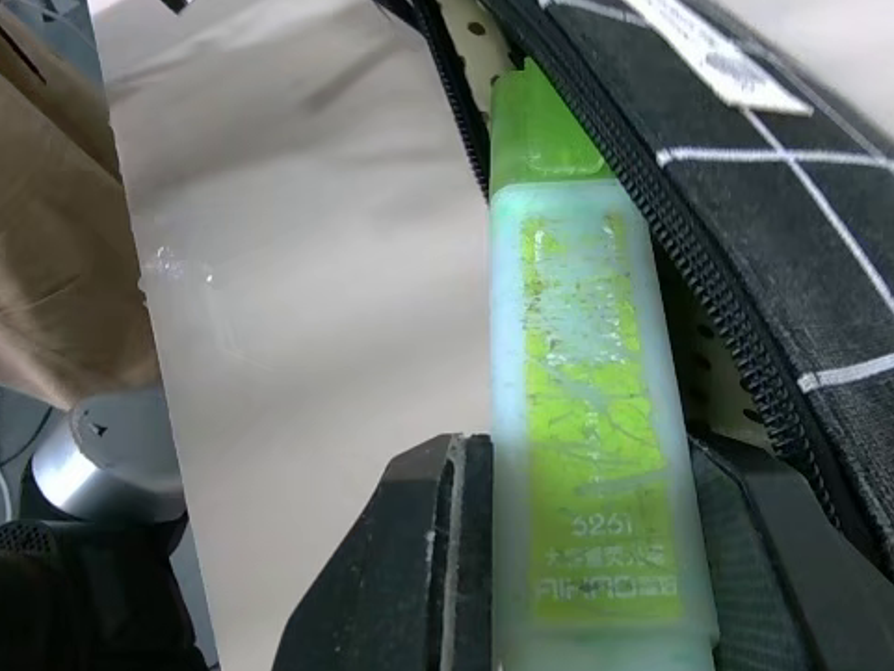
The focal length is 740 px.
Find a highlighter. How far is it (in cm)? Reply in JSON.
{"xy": [582, 380], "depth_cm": 9.4}
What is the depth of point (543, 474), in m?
0.086
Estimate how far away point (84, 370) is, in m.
0.676
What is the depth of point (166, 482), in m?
0.414
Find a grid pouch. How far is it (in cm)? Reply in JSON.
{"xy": [844, 287], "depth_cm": 11.5}
